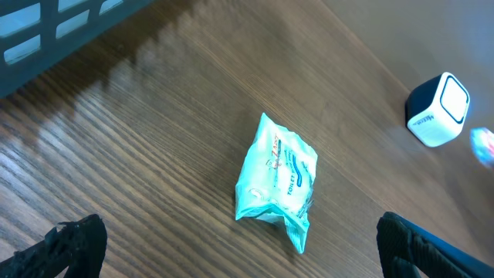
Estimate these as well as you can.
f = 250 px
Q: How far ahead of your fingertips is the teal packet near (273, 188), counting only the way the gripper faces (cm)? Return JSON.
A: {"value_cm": 10.1}
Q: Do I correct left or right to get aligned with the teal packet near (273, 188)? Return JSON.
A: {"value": "right"}
